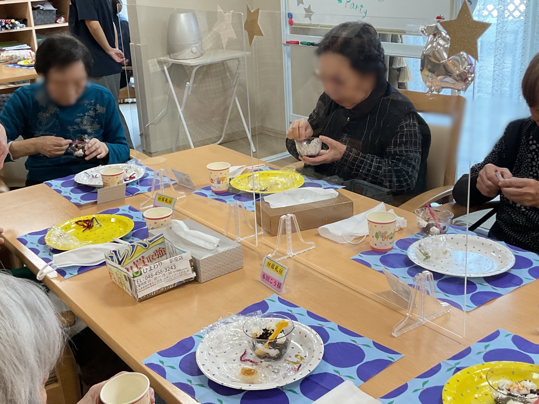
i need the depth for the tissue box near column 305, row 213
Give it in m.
Its depth is about 1.72 m.
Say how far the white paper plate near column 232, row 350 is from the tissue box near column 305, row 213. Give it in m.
0.47 m or so.
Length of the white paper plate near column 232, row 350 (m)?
0.20 m.
